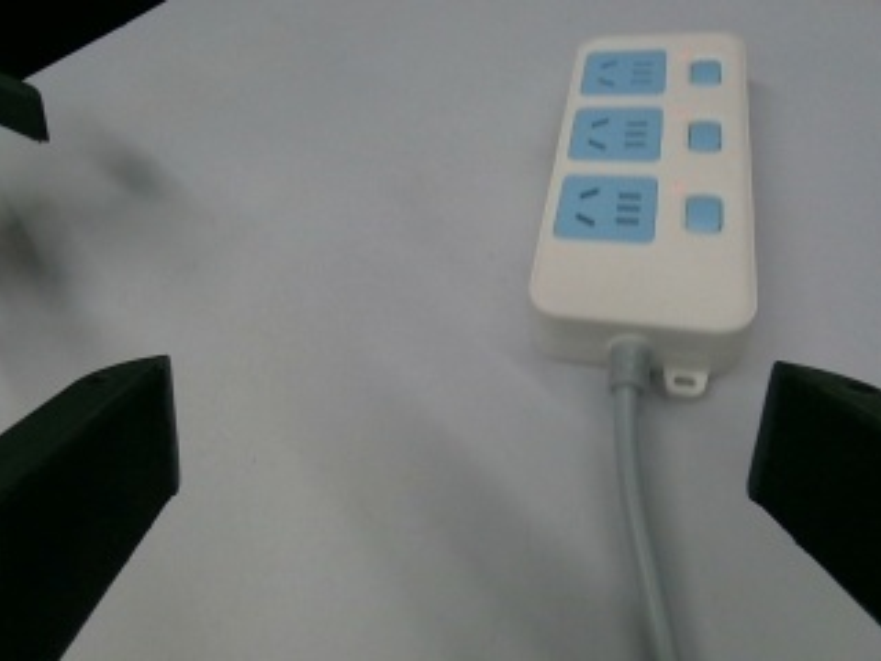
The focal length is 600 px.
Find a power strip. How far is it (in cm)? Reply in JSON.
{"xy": [642, 271], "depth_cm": 19.2}
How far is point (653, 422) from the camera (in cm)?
19.3
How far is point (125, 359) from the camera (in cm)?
26.6
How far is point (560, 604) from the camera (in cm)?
17.0
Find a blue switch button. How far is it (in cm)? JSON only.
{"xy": [703, 205], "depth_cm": 20.1}
